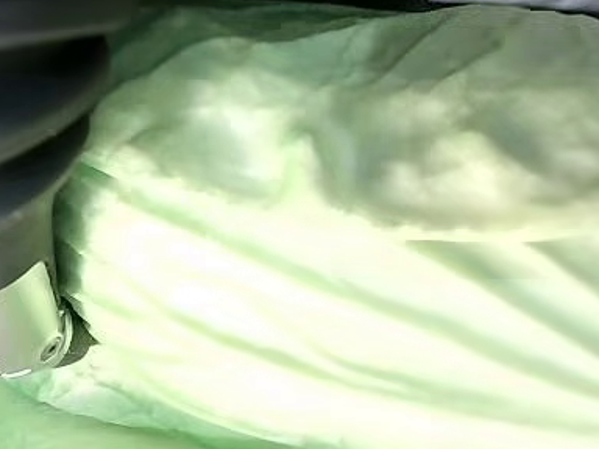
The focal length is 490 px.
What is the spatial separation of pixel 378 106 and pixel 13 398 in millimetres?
109

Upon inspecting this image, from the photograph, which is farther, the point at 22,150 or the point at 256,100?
the point at 256,100

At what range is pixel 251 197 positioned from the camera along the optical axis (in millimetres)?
79

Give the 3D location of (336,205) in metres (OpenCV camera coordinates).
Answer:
(0.005, -0.003, 0.076)

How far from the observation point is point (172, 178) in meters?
0.084

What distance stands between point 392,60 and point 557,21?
1.07 inches

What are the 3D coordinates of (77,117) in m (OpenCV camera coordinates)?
(-0.029, -0.014, 0.064)

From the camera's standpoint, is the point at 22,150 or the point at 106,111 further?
the point at 106,111

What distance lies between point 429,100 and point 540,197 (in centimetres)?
2.1

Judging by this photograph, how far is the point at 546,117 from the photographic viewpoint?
78 millimetres

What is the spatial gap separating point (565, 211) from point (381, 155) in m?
0.025

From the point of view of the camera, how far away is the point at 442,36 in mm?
88

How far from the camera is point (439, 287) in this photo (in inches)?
3.12

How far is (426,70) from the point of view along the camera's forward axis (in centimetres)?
8.4

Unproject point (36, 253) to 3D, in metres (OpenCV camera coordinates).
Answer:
(-0.042, 0.004, 0.074)

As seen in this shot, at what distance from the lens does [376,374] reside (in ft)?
0.285

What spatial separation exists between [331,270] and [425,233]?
0.61 inches

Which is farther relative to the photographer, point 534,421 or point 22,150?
point 534,421

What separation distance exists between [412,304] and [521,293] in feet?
0.048

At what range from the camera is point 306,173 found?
78mm

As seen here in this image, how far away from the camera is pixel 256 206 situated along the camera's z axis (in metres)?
0.079
